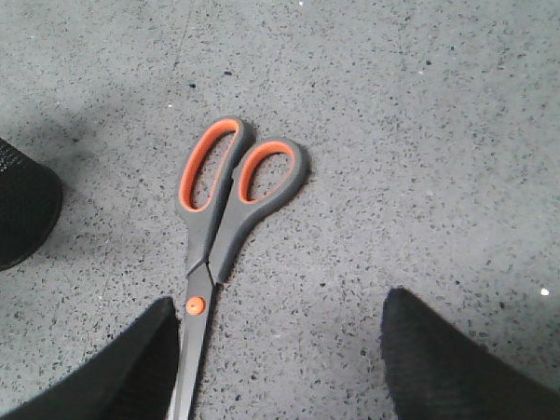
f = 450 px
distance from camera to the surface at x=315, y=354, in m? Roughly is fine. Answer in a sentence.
The surface at x=315, y=354 sits 0.23 metres from the camera.
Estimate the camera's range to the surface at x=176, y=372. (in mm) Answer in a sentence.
Looking through the camera, the surface at x=176, y=372 is about 109 millimetres away.
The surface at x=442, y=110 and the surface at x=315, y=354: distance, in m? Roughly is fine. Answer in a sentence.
The surface at x=442, y=110 and the surface at x=315, y=354 are 0.16 metres apart.
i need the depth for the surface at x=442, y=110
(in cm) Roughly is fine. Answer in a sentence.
The camera sees the surface at x=442, y=110 at a depth of 26 centimetres.
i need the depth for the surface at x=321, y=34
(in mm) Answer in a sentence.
Relative to the camera, the surface at x=321, y=34 sits at a depth of 319 millimetres.
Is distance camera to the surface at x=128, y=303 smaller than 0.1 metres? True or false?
False
